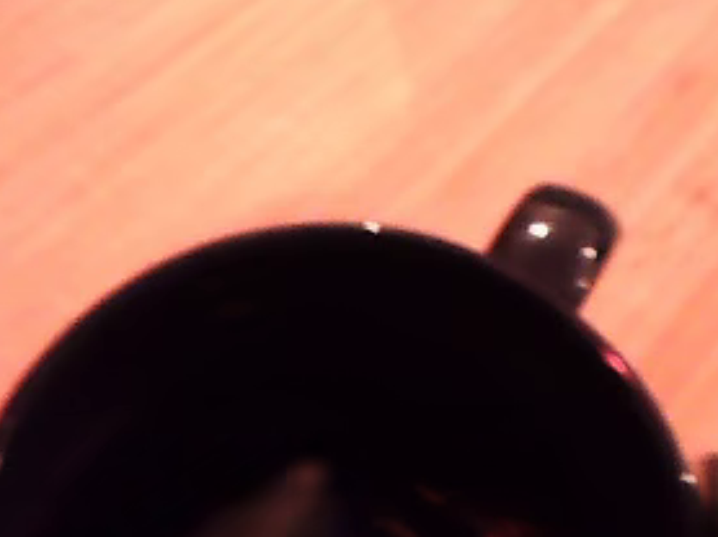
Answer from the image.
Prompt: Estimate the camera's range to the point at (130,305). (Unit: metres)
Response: I'd say 0.139m.

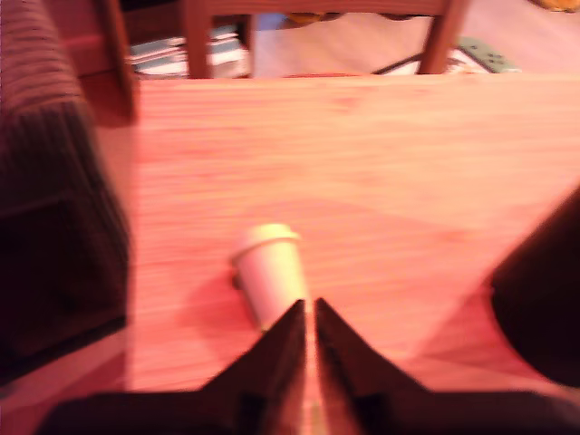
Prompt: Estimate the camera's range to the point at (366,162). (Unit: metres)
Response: I'd say 0.275m.

